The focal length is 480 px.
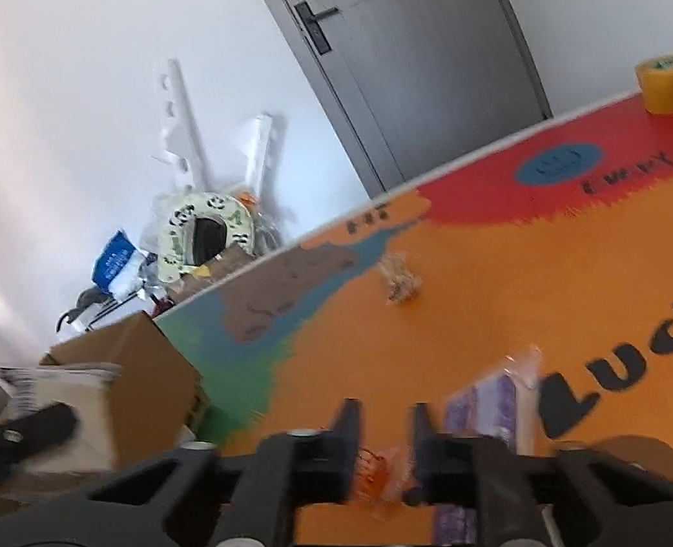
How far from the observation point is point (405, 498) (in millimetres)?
218

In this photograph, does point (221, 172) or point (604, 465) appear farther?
point (221, 172)

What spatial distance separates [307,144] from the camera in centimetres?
190.9

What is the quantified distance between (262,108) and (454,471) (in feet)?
6.257

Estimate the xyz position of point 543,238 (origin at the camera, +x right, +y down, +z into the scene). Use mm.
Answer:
(157, -28, 344)

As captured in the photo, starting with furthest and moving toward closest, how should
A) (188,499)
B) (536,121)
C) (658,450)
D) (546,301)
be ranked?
1. (536,121)
2. (546,301)
3. (658,450)
4. (188,499)

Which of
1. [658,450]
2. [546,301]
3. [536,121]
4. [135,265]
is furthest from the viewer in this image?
[135,265]

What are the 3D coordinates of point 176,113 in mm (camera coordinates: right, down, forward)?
(-643, -636, 1776)

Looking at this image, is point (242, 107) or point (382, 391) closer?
point (382, 391)

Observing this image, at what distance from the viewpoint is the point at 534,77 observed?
5.788 ft

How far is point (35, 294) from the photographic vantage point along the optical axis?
86.59 inches

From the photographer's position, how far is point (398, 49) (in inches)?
68.48

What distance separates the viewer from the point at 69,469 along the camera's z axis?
188 millimetres

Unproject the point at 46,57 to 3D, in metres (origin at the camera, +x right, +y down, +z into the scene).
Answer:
(-1.279, -0.942, 1.667)

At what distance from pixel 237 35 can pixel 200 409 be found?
1711 millimetres

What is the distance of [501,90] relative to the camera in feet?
5.945

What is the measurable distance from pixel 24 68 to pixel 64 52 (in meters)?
0.232

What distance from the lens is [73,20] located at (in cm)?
160.6

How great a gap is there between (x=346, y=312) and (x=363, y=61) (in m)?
1.615

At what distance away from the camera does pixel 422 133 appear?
190.0cm

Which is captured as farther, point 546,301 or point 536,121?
point 536,121

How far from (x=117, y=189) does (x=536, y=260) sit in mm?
2014

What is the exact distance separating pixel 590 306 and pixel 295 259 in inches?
13.80
